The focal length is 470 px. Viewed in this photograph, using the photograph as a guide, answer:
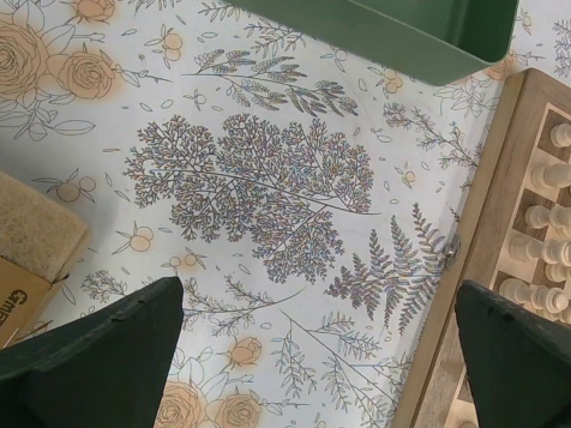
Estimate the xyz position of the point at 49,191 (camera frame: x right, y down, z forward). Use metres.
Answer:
(-0.130, -0.012, 0.268)

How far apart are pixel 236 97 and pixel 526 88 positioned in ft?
0.658

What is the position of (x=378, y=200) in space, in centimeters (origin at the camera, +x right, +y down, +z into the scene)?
(6.3, -0.9, 31.5)

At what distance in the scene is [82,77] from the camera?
0.894ft

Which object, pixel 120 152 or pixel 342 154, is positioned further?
pixel 342 154

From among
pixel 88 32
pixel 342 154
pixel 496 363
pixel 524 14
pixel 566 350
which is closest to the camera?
pixel 566 350

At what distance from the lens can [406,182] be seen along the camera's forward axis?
320mm

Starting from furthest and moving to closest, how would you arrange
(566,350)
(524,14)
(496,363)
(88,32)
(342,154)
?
(524,14)
(342,154)
(88,32)
(496,363)
(566,350)

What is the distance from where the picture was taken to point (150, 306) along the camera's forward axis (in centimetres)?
12.8

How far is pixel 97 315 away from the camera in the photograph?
11.3cm

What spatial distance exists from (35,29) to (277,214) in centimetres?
16.9

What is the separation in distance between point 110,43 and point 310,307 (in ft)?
0.648

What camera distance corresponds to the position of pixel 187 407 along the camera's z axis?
28.4 cm

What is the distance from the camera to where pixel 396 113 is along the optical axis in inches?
12.56

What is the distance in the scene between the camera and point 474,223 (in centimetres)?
31.1

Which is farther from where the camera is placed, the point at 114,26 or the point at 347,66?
the point at 347,66

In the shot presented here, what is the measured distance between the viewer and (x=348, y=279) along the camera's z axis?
0.309m

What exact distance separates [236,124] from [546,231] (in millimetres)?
228

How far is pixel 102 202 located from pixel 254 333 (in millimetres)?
120

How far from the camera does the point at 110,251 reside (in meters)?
0.275

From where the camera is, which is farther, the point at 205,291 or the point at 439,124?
the point at 439,124

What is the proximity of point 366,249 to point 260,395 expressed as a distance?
11.6 cm

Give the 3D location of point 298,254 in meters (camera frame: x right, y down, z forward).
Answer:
(0.008, 0.026, 0.301)
